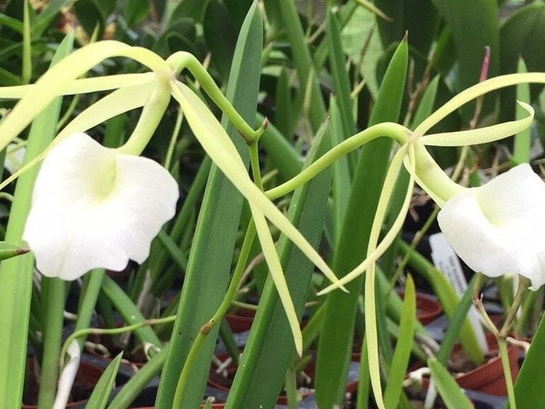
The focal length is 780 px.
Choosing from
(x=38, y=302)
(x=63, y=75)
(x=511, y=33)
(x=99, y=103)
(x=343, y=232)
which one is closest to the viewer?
(x=63, y=75)

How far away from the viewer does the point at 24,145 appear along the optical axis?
2.28 ft

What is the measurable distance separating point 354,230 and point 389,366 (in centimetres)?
22

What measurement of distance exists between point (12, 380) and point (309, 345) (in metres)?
0.32

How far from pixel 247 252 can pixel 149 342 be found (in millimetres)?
406

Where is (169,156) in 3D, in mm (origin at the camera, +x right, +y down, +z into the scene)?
(-100, -46, 757)

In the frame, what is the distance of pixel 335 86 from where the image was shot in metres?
0.66

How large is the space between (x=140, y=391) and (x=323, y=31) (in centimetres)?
67

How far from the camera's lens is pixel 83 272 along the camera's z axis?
243mm

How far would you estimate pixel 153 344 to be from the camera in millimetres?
721

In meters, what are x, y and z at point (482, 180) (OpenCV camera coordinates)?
(0.24, -0.03, 0.91)

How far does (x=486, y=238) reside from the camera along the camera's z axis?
27 cm

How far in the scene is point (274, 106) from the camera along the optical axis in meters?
1.25

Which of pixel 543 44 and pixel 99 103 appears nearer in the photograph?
pixel 99 103

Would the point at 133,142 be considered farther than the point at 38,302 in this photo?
No

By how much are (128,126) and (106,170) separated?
0.72 m

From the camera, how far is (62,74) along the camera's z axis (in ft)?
0.80

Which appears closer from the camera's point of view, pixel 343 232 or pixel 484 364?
pixel 343 232

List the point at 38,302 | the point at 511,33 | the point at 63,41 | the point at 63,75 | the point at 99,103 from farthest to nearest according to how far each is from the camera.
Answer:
1. the point at 511,33
2. the point at 38,302
3. the point at 63,41
4. the point at 99,103
5. the point at 63,75

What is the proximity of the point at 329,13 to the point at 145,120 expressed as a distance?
1.34 ft

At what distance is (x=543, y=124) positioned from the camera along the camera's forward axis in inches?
44.1

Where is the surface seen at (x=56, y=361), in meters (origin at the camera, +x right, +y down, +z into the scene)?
(-0.19, 0.14, 0.67)

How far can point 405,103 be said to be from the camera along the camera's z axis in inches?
45.7
